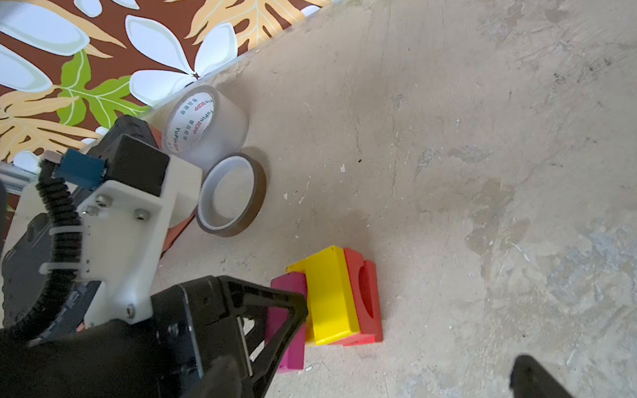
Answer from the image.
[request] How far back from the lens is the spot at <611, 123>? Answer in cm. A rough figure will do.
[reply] 21 centimetres.
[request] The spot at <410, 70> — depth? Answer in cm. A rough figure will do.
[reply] 33 centimetres.
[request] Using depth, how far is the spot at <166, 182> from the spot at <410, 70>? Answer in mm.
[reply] 249 millimetres.
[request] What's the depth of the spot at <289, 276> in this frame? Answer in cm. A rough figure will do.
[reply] 26 centimetres.
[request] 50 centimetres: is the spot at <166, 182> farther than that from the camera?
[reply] No.
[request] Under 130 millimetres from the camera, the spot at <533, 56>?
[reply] No.
